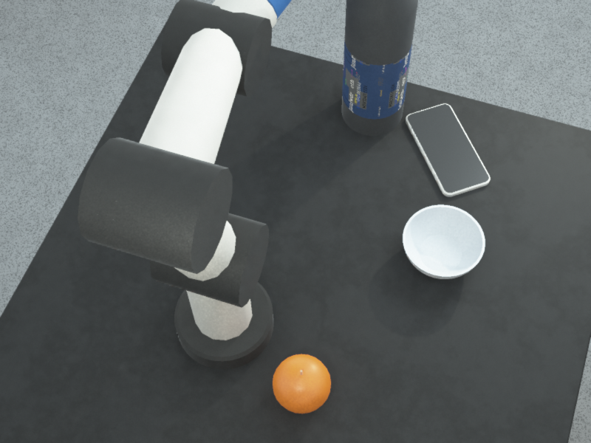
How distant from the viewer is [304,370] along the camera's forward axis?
1066mm

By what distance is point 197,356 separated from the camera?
1.12 m

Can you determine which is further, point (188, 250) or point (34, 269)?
point (34, 269)

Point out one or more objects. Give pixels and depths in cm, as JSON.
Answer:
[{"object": "phone", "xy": [447, 150], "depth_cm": 128.3}]

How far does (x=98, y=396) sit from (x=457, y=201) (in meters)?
0.54

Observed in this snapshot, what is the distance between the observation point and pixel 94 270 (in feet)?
3.96

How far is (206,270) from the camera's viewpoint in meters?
0.91

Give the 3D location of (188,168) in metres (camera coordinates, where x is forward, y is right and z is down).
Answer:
(0.754, -0.087, -0.043)

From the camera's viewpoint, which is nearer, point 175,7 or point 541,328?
point 175,7

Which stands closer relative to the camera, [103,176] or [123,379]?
[103,176]

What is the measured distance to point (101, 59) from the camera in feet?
8.00

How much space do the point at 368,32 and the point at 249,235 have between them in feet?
1.08

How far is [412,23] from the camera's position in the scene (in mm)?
1139

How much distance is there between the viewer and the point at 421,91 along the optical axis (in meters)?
1.34

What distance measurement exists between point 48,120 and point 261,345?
1413 millimetres

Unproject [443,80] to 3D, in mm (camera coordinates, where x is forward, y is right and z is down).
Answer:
(2385, 384, -367)

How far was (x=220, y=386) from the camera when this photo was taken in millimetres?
1125

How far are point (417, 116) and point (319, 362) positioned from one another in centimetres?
41.8
